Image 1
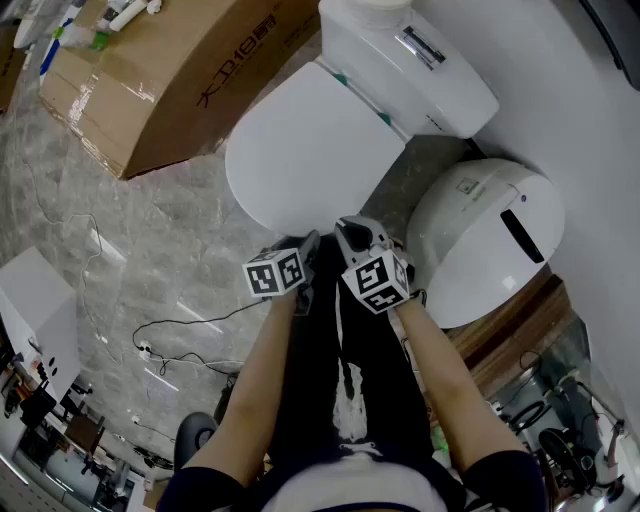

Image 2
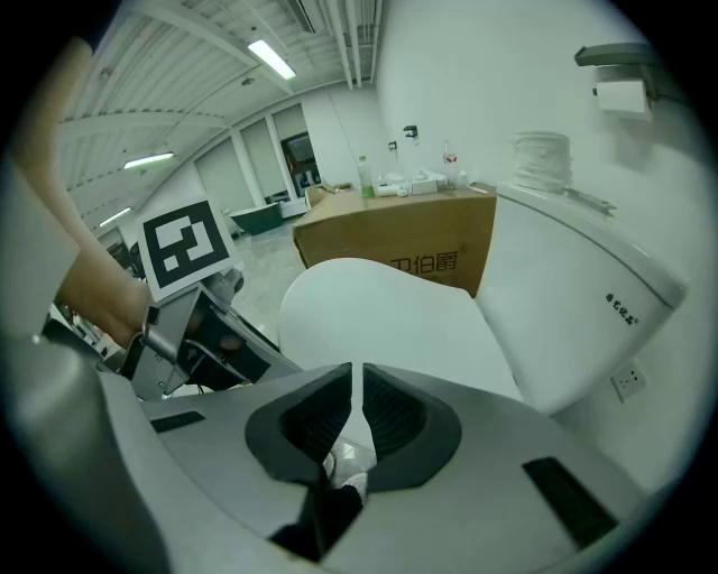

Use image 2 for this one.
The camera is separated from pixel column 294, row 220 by 142.1 in.
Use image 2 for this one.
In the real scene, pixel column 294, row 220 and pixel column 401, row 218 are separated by 145.8 in, point to point.
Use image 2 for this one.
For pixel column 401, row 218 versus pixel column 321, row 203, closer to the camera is pixel column 401, row 218.
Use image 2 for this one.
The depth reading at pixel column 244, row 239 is 131.6 in.
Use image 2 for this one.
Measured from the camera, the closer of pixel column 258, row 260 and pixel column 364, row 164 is pixel column 364, row 164.
